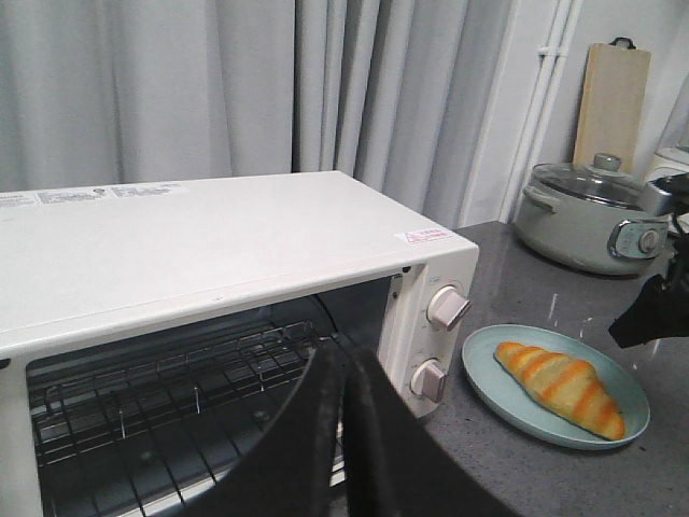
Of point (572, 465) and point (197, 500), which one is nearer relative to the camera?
point (197, 500)

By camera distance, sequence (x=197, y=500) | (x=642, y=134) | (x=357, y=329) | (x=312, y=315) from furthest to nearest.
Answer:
(x=642, y=134), (x=312, y=315), (x=357, y=329), (x=197, y=500)

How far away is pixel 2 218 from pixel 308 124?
0.433m

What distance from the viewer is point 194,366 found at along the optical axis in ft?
1.687

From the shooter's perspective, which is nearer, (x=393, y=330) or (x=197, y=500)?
(x=197, y=500)

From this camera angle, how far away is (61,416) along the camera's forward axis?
0.439 metres

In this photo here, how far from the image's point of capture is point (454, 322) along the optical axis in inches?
17.09

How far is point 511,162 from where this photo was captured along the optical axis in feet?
3.419

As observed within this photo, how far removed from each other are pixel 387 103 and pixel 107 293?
0.569 m

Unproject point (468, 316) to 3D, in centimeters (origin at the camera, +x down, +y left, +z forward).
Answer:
(10.6, -16.6, 71.1)

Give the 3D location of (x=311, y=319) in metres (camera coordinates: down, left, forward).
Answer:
(0.083, 0.034, 0.537)

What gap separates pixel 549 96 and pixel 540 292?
40.3 cm

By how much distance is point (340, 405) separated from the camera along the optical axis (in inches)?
3.57

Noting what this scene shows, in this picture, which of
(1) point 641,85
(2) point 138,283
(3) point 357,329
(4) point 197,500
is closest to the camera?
(4) point 197,500

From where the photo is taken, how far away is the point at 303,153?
74.5cm

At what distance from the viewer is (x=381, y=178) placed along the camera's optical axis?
2.758 feet

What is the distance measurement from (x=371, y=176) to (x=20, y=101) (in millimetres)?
475

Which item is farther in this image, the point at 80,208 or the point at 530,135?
the point at 530,135

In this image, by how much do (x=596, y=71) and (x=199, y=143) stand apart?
78.0cm

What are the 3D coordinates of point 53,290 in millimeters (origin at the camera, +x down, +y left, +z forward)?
(29, 158, 290)

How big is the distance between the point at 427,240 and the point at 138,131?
354 mm

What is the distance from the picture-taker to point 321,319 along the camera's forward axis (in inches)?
20.76

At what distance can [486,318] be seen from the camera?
2.335 ft
